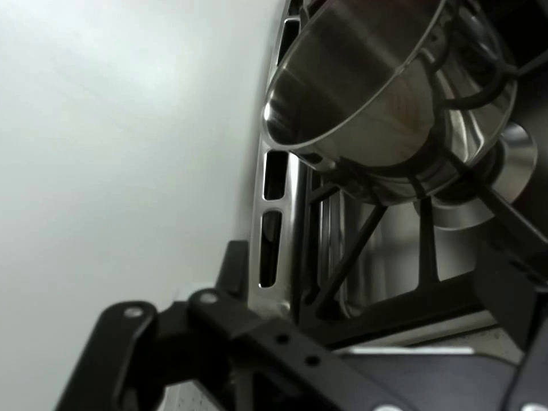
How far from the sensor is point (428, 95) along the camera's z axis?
24.5 centimetres

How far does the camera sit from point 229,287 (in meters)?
0.12

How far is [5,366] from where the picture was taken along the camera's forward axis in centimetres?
33.9

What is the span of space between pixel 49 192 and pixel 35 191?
12 millimetres

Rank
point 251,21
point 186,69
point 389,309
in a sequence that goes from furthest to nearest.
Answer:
point 251,21 > point 186,69 > point 389,309

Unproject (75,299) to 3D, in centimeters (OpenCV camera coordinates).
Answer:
(-18.1, 8.6, 38.4)

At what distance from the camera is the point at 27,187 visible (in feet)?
1.28

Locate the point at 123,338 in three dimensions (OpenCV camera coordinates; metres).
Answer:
(-0.034, 0.030, 0.095)

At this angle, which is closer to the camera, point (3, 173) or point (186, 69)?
point (3, 173)

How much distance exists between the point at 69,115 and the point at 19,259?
15.6 centimetres

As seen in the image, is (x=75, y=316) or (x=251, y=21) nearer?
(x=75, y=316)

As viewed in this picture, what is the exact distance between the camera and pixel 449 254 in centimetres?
35.0

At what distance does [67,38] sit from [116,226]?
0.711 ft

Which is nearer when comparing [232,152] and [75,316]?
[75,316]

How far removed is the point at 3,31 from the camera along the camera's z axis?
16.56 inches

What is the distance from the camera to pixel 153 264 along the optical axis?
43.8 centimetres

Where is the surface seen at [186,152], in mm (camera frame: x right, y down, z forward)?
(-106, -65, 508)

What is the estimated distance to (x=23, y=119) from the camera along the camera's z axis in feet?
1.33

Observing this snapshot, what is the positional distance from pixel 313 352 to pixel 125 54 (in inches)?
19.74

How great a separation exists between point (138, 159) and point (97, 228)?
93 millimetres

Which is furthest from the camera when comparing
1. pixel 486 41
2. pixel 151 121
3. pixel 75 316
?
pixel 151 121

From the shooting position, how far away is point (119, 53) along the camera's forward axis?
0.50m

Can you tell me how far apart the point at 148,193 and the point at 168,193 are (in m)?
0.02
